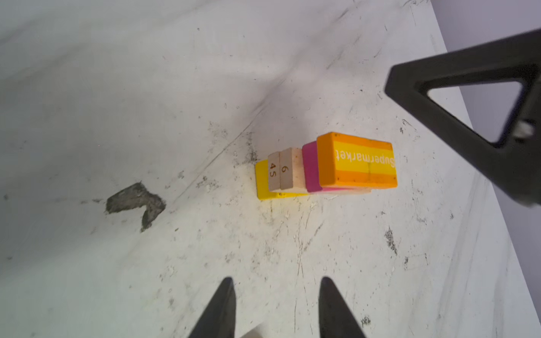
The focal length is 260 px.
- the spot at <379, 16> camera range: 366 millimeters
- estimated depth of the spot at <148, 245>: 167 millimeters
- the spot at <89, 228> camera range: 153 millimeters
